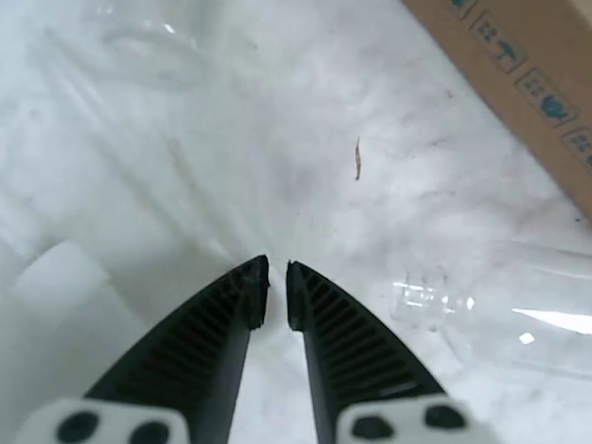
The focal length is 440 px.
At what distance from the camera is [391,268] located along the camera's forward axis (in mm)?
162

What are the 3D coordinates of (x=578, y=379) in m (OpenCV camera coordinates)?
(0.104, 0.058, 0.161)

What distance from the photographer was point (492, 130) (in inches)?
6.66

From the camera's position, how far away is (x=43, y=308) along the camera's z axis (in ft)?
0.501

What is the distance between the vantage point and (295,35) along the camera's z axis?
17.0 cm

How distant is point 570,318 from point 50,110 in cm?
20.4

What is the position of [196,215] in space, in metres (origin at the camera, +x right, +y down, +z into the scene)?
(-0.036, -0.002, 0.159)

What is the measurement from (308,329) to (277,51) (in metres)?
0.108

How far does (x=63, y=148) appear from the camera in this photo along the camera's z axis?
0.160m

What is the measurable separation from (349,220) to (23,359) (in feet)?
0.400

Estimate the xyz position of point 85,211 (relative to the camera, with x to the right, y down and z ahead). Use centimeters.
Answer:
(-7.4, -0.4, 15.8)

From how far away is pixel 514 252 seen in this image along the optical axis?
0.540ft

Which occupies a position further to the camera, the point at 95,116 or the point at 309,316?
the point at 95,116

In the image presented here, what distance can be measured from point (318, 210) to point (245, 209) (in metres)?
0.027

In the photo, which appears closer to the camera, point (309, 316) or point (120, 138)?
point (309, 316)

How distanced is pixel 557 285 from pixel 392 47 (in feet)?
0.357

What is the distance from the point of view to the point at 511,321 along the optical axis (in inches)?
6.33

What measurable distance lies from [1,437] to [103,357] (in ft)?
0.138

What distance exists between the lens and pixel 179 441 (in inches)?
2.69

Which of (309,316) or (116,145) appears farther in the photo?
(116,145)

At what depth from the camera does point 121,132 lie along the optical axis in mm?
161
